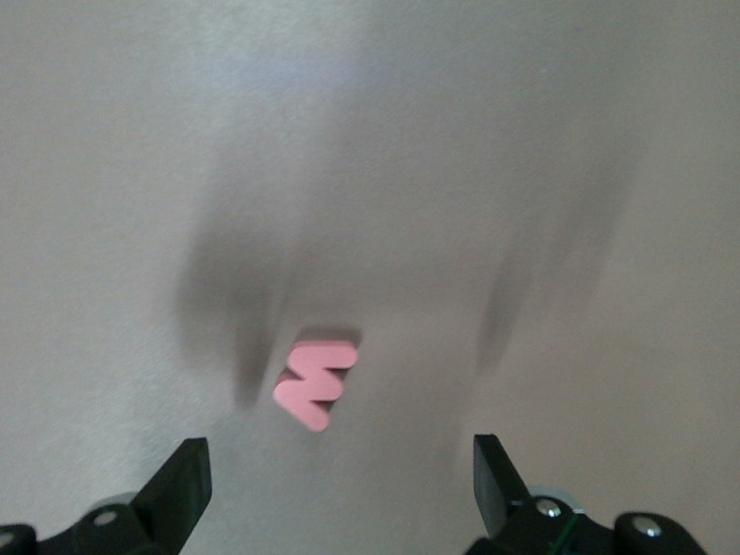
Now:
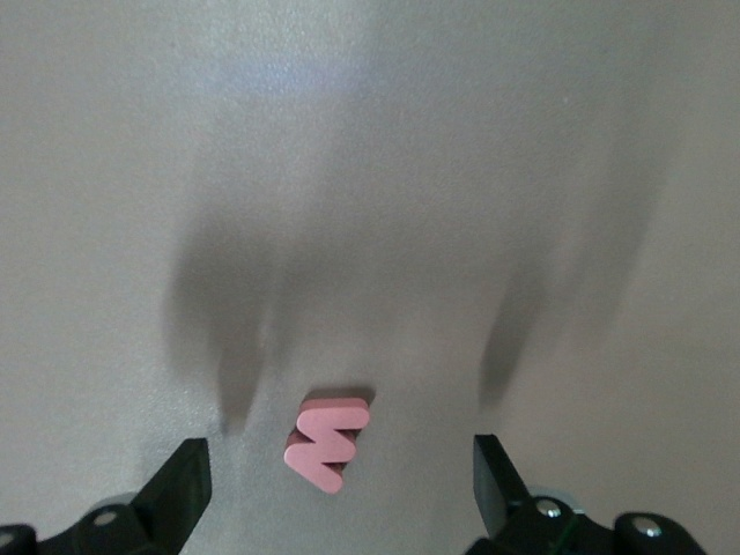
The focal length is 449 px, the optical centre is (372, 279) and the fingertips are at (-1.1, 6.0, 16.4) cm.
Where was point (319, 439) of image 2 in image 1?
[308, 377]
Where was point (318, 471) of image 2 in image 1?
[306, 408]
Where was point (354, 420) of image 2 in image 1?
[342, 359]
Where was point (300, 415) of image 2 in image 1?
[291, 352]
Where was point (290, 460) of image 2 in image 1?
[280, 397]
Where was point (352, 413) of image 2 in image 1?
[341, 352]
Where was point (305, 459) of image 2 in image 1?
[294, 396]
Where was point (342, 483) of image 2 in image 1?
[328, 422]
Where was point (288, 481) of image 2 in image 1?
[276, 419]
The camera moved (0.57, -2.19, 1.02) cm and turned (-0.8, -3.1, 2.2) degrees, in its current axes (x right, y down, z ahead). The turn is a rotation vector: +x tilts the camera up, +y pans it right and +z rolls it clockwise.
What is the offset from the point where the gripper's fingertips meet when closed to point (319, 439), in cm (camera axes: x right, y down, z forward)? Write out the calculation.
Match in image 1: (308, 377)
Lens distortion: small
Without the rotation = (308, 377) rotated by (0.8, 3.1, -2.2) degrees = (336, 372)
Disparity in y = 372 - 439 = -67 px
Pixels from centre = 372 - 279 = 93 px
Depth = (focal length * move down - pixels from centre * move ahead) / disparity = (449 * (-2.19) - 93 * 1.02) / (-67) = (-983.31 - 94.86) / (-67) = -1078.17 / (-67) = 16.1 cm
Right of the camera = (x - centre x) * depth / focal length = (319 - 372) * 16.1 / 449 = -1.9 cm
Down from the camera = (y - centre y) * depth / focal length = (439 - 279) * 16.1 / 449 = 5.7 cm
Offset = (right, down, depth) - fingertips = (-1.9, 5.7, 16.1) - (-1.1, 6.0, 16.4) = (-0.8, -0.3, -0.3) cm
Between the fingers? yes
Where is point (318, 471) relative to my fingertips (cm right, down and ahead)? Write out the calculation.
Match in image 1: (306, 408)
Lens distortion: small
Without the rotation = (306, 408) rotated by (0.8, 3.1, -2.2) degrees = (336, 402)
Disparity in y = 402 - 471 = -69 px
Pixels from centre = 402 - 279 = 123 px
Depth = (focal length * move down - pixels from centre * move ahead) / disparity = (449 * (-2.19) - 123 * 1.02) / (-69) = (-983.31 - 125.46) / (-69) = -1108.77 / (-69) = 16.1 cm
Right of the camera = (x - centre x) * depth / focal length = (318 - 372) * 16.1 / 449 = -1.9 cm
Down from the camera = (y - centre y) * depth / focal length = (471 - 279) * 16.1 / 449 = 6.9 cm
Offset = (right, down, depth) - fingertips = (-1.9, 6.9, 16.1) - (-1.1, 6.0, 16.4) = (-0.8, 0.9, -0.3) cm
Between the fingers? yes
